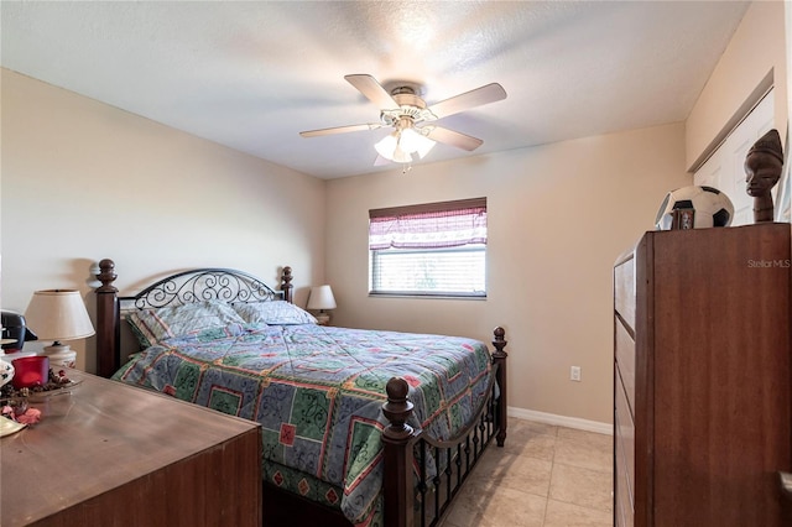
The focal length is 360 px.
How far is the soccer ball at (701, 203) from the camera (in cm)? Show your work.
Edges: (658, 210), (734, 208)
True size ≈ 17.5 cm
Size in the image = √((734 - 658)² + (210 - 208)²) = 76 px
Distance = focal length × true size / size in the image = 360 × 17.5 / 76 = 82.9 cm
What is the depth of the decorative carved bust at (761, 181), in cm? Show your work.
Edges: (770, 129), (769, 221)
True size ≈ 19.3 cm
Size in the image = √((770 - 769)² + (221 - 129)²) = 92 px
Distance = focal length × true size / size in the image = 360 × 19.3 / 92 = 75.5 cm
